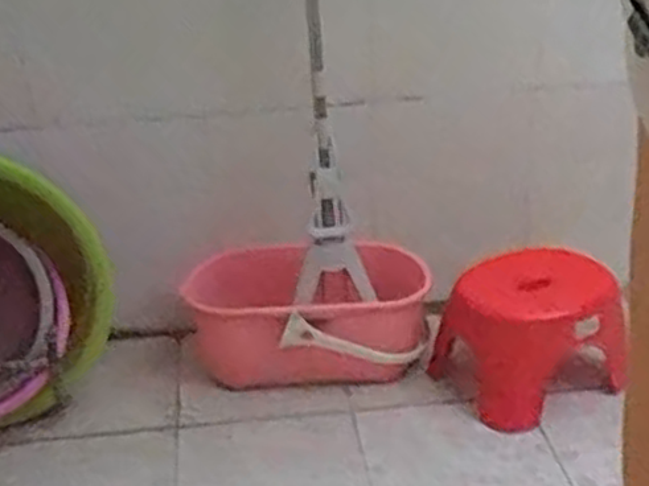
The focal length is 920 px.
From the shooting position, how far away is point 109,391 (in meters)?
1.73

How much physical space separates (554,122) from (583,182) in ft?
0.45

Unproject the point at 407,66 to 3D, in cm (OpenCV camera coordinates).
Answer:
(15.8, -33.6, 176.6)

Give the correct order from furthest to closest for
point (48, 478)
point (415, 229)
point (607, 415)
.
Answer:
1. point (415, 229)
2. point (607, 415)
3. point (48, 478)

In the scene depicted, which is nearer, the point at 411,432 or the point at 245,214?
the point at 411,432

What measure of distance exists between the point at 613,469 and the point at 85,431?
880mm

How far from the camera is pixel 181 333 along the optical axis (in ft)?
6.15

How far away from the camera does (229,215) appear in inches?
65.86

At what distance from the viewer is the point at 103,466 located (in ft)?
4.75

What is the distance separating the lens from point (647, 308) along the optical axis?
0.35 meters

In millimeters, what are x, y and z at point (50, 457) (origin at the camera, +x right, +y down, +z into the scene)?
(-438, 344, 1459)

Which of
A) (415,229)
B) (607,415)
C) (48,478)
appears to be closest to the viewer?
(48,478)

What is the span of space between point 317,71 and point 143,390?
69.4 centimetres

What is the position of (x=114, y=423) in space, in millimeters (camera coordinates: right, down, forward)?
(-367, 316, 1600)

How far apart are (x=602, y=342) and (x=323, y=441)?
49.1cm

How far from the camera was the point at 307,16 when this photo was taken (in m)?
1.56

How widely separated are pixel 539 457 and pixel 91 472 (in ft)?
2.30

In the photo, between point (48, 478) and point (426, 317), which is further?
point (426, 317)

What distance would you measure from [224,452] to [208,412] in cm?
13.3

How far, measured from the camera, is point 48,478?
140.8 cm

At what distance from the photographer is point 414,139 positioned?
1.77 m

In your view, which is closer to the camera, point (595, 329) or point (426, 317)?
point (595, 329)

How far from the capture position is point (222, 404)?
1.60 m
